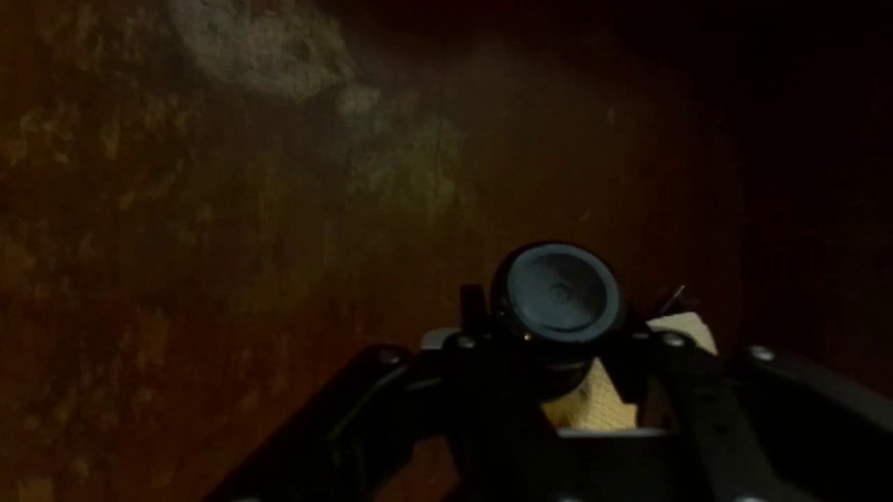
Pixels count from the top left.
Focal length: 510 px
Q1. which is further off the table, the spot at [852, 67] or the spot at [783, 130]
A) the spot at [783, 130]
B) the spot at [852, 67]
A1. B

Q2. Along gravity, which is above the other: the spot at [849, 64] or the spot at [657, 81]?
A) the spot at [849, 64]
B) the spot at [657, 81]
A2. A

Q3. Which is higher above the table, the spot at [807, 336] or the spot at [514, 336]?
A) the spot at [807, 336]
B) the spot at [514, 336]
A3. B

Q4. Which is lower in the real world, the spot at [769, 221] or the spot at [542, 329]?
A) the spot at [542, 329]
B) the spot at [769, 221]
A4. B

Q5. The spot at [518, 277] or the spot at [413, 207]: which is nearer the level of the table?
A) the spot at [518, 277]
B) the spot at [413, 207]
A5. B

